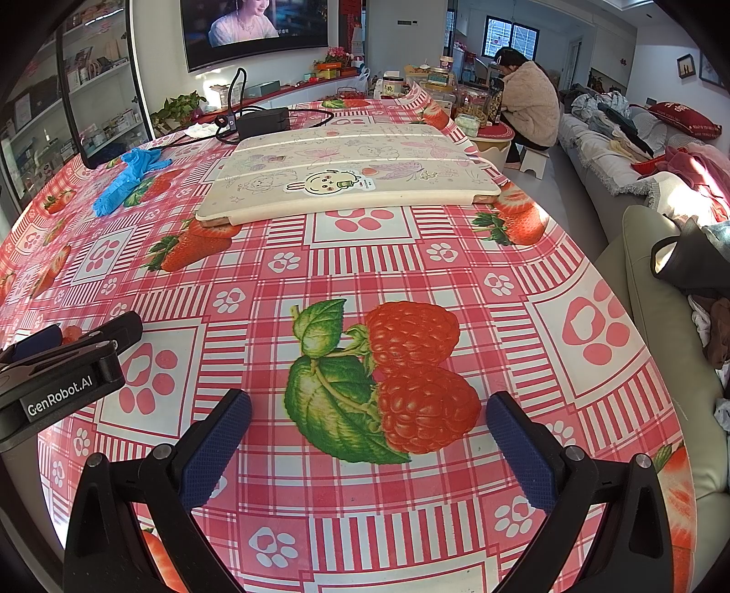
Operator: Calculate the distance from point (220, 265) to point (342, 257). [mm]
Robot: 78
Operator: Let me know the depth of point (340, 385). [mm]
Robot: 116
Operator: how far away is point (572, 185) from the camera in this shot
[mm]
Robot: 1467
Operator: Depth reading at point (274, 238)? [mm]
Robot: 173
Operator: Find the real distance, not the image one, between point (300, 377) and point (307, 91). [mm]
Robot: 2918
Operator: Compute the depth of point (300, 377) in camera coordinates. [mm]
Robot: 118
